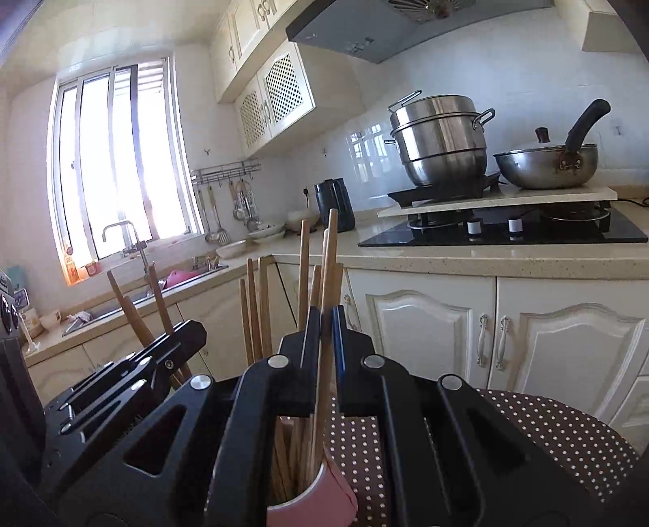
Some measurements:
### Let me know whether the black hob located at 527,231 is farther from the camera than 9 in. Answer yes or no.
yes

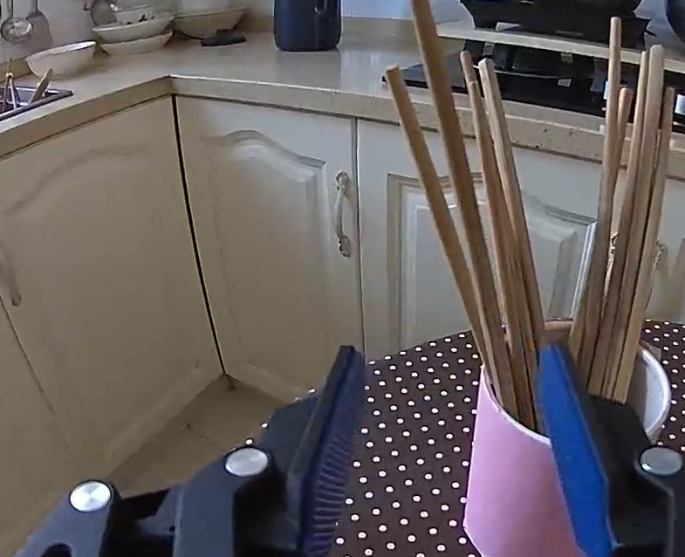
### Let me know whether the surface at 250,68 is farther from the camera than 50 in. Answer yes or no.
no

